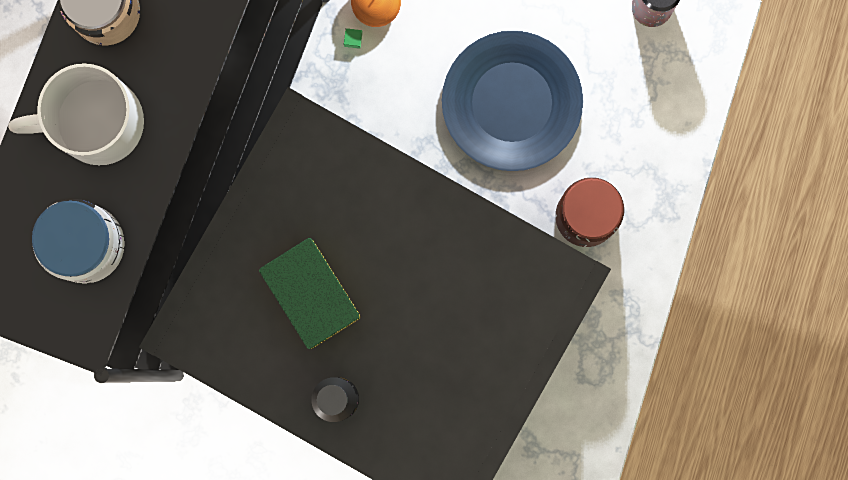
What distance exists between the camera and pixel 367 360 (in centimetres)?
239.2

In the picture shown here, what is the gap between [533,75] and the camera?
2.926 meters

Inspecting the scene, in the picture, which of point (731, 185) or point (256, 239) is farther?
point (731, 185)

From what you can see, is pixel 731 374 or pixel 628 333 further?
pixel 731 374

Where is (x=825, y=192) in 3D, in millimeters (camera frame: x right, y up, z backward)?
(636, 75, -3640)

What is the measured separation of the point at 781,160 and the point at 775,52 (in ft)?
0.566

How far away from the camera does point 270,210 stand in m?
2.403

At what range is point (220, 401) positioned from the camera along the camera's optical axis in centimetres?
291.0

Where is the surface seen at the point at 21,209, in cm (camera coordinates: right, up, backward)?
(-40.0, 3.0, -228.2)

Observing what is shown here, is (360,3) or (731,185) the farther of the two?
(731,185)

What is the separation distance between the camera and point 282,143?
7.896ft

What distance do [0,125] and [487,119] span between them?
0.622 m

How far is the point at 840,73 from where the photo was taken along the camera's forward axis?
3.651 m

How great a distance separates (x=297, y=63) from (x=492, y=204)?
0.605m

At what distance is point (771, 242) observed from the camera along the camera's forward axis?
3636 millimetres

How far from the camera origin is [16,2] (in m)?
2.943

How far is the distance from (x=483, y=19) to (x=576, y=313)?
0.656 metres
